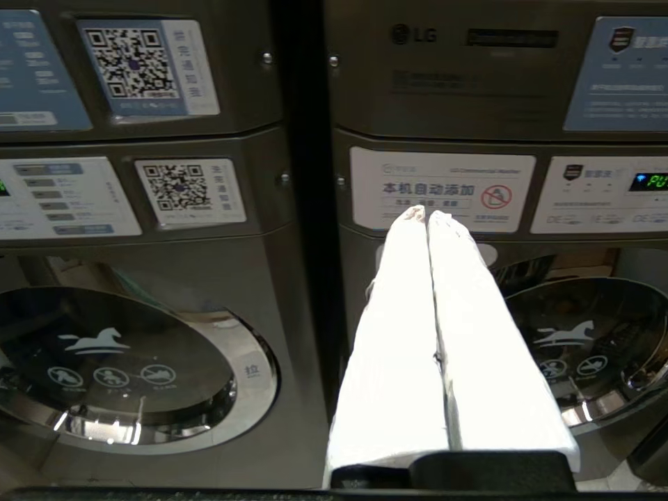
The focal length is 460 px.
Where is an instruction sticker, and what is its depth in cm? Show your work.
Location: (472, 185)
Opposite edges: (352, 187), (525, 196)
Apparent size = sqrt((525 - 352)**2 + (196 - 187)**2) = 173 px
Real size ~ 19.5 cm
Distance = focal length * real size / apparent size = 460 * 19.5 / 173 = 51.8 cm
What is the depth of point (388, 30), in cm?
39.2
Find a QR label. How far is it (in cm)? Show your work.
Location: (129, 49)
Opposite edges: (132, 28), (132, 98)
Apparent size = 98 - 28 = 70 px
Real size ~ 6.2 cm
Distance = focal length * real size / apparent size = 460 * 6.2 / 70 = 40.7 cm
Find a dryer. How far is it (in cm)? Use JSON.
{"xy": [639, 207], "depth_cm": 53.2}
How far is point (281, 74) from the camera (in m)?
0.459
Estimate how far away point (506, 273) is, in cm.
61.7
